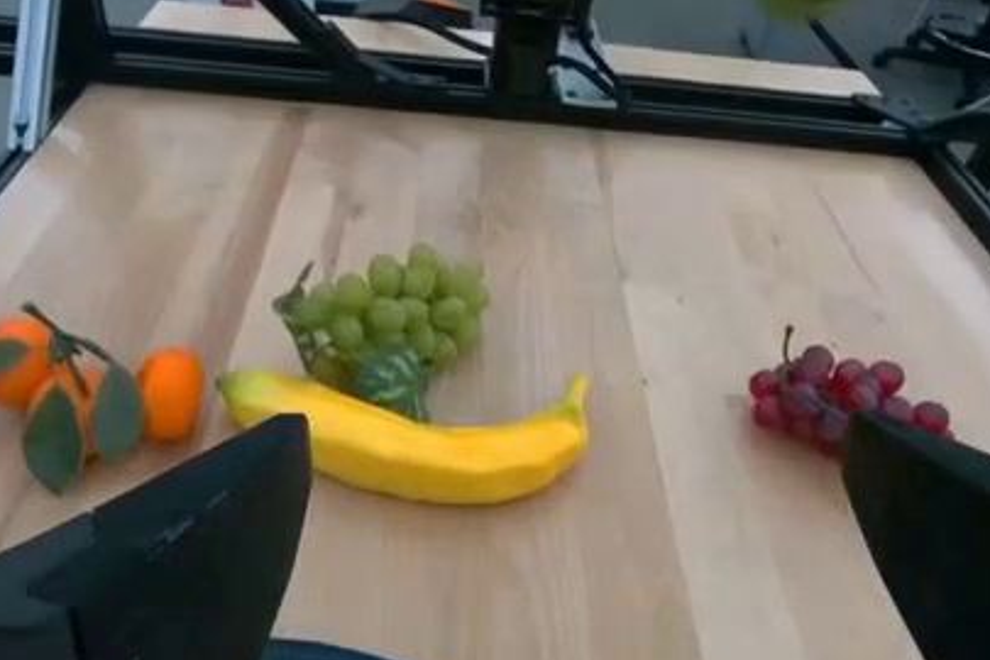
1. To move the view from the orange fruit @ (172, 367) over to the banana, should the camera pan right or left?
right
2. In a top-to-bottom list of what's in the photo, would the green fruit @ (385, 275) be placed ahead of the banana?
yes
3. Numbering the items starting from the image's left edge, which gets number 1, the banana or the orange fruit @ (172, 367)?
the orange fruit
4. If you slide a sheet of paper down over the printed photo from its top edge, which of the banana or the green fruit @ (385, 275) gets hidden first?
the green fruit
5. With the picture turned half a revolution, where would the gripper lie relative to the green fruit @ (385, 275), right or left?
left
